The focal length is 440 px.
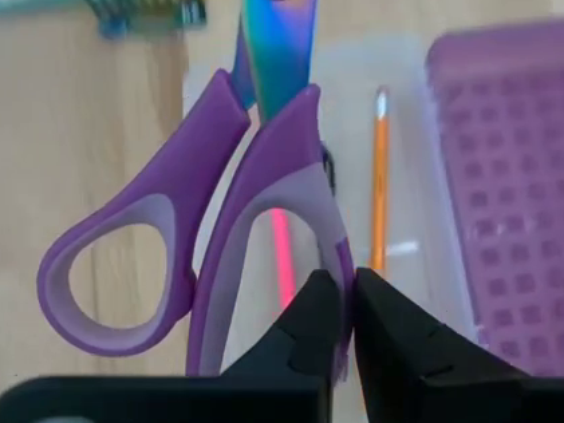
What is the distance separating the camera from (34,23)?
295mm

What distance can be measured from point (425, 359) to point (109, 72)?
11.05 inches

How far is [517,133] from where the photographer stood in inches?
9.97

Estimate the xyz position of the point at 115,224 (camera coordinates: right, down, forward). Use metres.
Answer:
(-0.038, 0.003, 0.100)

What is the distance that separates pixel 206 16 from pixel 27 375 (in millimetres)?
244

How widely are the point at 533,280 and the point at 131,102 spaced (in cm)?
26.3

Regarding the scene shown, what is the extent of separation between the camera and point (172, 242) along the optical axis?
0.331 feet

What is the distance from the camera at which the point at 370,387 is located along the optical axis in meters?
0.082

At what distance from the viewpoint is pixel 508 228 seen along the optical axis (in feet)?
0.799

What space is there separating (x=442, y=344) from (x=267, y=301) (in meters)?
0.187

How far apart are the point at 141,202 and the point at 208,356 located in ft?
0.136

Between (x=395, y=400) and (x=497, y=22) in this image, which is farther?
(x=497, y=22)

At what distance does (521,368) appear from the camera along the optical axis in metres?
0.229

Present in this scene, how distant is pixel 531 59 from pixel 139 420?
0.294 metres

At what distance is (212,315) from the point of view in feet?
0.344

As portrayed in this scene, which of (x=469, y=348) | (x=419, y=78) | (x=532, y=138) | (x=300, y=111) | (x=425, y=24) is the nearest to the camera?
(x=469, y=348)

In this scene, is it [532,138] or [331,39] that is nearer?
[532,138]

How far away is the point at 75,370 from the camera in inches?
9.84

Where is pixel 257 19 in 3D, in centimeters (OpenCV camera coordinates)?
(-0.5, -3.9, 8.9)

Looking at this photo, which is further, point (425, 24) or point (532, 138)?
point (425, 24)

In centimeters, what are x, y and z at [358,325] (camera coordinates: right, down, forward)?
(1.6, 2.4, 9.0)

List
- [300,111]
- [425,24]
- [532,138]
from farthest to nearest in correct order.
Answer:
1. [425,24]
2. [532,138]
3. [300,111]

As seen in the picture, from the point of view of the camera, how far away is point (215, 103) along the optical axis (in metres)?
0.094
